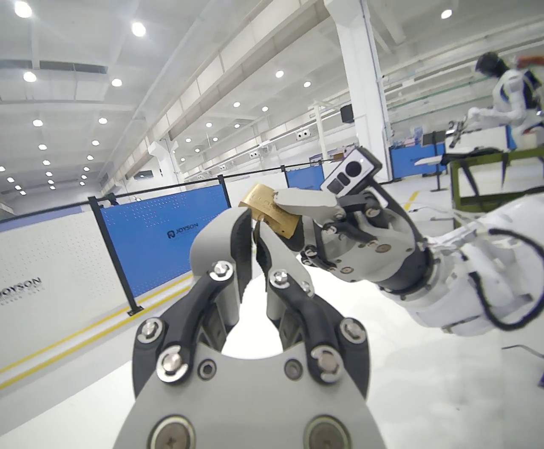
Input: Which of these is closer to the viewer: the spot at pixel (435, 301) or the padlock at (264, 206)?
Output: Looking at the spot at pixel (435, 301) and the padlock at (264, 206), what sits nearer the lens is the padlock at (264, 206).
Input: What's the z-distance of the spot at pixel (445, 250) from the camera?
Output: From the viewpoint of this photo, the spot at pixel (445, 250) is 7.0 inches away.
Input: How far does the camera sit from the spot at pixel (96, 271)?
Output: The camera is separated from the spot at pixel (96, 271) by 70.2 inches.
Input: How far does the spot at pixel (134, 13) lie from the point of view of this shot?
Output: The z-distance from the camera to the spot at pixel (134, 13) is 109.0 inches.
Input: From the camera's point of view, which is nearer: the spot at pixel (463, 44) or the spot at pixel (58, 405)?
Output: Of the two, the spot at pixel (463, 44) and the spot at pixel (58, 405), the one nearest the camera is the spot at pixel (58, 405).
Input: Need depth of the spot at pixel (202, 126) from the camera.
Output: The image puts the spot at pixel (202, 126) at a depth of 264.7 inches.
